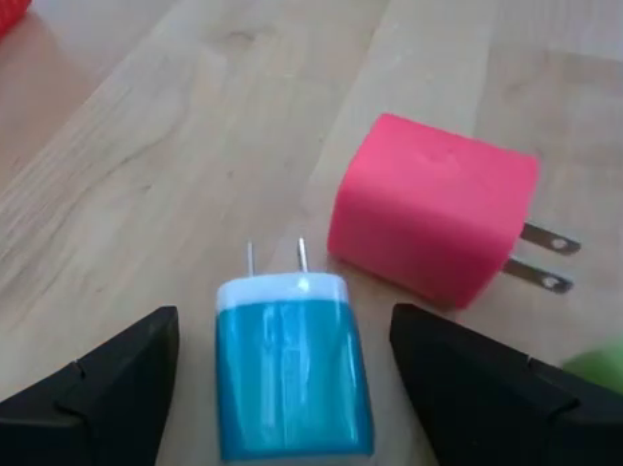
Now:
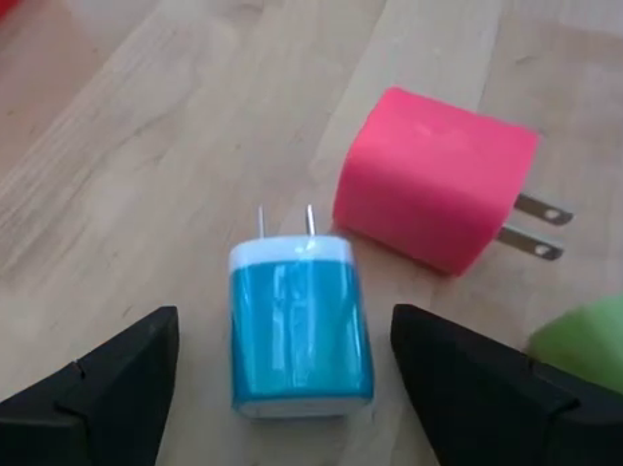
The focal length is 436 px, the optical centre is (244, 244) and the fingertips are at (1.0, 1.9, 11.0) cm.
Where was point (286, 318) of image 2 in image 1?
[277, 365]
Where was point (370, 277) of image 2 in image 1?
[367, 315]
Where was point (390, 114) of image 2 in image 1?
[384, 141]
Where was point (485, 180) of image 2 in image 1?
[487, 209]
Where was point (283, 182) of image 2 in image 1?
[274, 213]
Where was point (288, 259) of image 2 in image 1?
[278, 299]
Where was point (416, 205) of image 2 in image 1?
[414, 236]
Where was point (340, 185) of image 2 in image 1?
[335, 215]
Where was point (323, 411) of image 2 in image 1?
out of view
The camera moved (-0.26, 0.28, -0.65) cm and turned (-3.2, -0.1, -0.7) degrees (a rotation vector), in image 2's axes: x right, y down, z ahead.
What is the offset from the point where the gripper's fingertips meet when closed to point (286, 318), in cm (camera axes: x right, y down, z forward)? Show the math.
In image 1: (277, 365)
Lens distortion: small
With the camera's turn undone = (277, 365) rotated by (3.2, 0.1, 0.7) degrees = (276, 340)
Disparity in y = 340 − 318 = 22 px
Pixels from centre = 340 − 244 = 96 px
Depth = (focal length × move down − pixels from centre × move ahead) / disparity = (436 × 0.28 − 96 × (-0.65)) / 22 = (122.08 − (-62.4)) / 22 = 184.48 / 22 = 8.4 cm
Right of the camera = (x − centre x) × depth / focal length = (286 − 244) × 8.4 / 436 = 0.8 cm
Down from the camera = (y − centre y) × depth / focal length = (318 − 244) × 8.4 / 436 = 1.4 cm
From the fingertips = (right, down, depth) − fingertips = (0.8, 1.4, 8.4) − (1.0, 1.9, 11.0) = (-0.2, -0.5, -2.6) cm
Is that point where the fingertips would close? maybe
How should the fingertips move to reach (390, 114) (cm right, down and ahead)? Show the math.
In image 1: (384, 141)
Lens distortion: small
With the camera's turn undone = (384, 141) rotated by (3.2, 0.1, 0.7) degrees = (388, 117)
Disparity in y = 117 − 114 = 3 px, too small to triangulate
Depth by eye ≈ 10.8 cm
Right of the camera = (x − centre x) × depth / focal length = (390 − 244) × 10.8 / 436 = 3.6 cm
Down from the camera = (y − centre y) × depth / focal length = (114 − 244) × 10.8 / 436 = -3.2 cm
From the fingertips = (right, down, depth) − fingertips = (3.6, -3.2, 10.8) − (1.0, 1.9, 11.0) = (2.6, -5.1, -0.2) cm
Is that point where the fingertips would close? no
